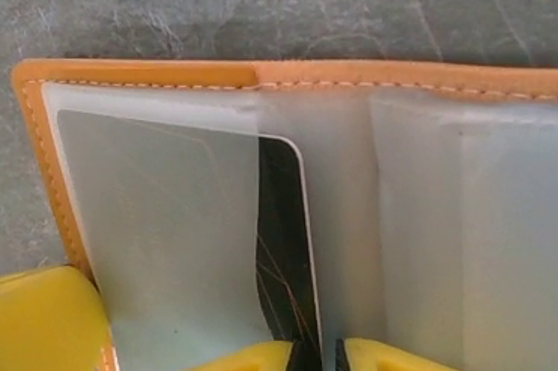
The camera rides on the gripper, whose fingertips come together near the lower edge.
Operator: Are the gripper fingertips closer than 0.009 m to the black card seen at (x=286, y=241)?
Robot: no
